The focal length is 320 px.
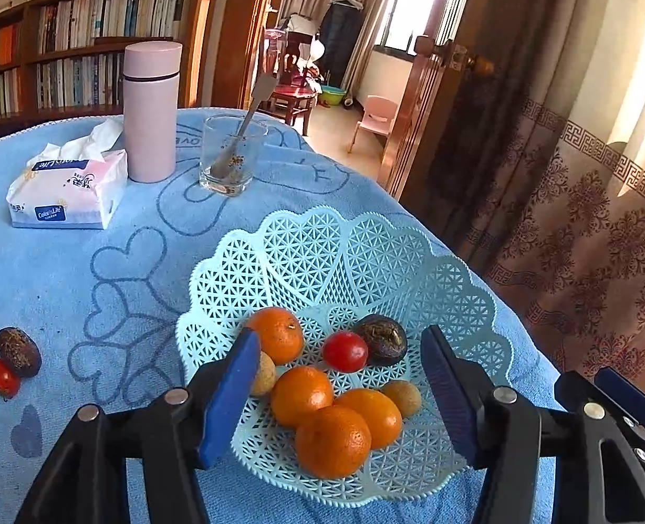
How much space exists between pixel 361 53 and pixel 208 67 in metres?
3.489

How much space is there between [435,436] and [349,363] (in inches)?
2.83

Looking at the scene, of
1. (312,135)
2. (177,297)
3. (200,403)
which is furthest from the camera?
(312,135)

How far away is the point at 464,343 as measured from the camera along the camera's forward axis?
0.218 metres

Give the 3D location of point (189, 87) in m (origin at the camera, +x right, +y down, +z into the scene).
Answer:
(-0.474, -0.603, 0.945)

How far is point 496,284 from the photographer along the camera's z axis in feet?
2.460

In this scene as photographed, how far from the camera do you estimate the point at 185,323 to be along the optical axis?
0.543 ft

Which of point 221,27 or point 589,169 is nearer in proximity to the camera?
point 589,169

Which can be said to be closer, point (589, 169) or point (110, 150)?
point (110, 150)

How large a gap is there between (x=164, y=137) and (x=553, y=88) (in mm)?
831

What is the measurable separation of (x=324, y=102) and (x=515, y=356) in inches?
166.56

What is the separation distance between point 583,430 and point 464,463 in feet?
0.331

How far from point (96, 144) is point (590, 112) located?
2.746 ft

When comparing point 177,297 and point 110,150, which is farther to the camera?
point 110,150

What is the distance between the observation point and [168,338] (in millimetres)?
203

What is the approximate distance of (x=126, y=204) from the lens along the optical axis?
28.8 centimetres

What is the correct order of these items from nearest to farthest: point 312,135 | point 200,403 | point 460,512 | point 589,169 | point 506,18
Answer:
point 200,403 → point 460,512 → point 589,169 → point 506,18 → point 312,135

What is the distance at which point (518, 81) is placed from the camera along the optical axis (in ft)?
2.310

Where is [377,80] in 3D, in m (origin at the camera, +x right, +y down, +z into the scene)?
(0.663, -2.265, 3.531)

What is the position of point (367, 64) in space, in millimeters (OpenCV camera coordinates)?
(589, -2706, 3819)

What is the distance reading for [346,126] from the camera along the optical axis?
3.311 m

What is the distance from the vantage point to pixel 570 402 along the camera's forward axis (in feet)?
0.363

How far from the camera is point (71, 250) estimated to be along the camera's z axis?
226 mm
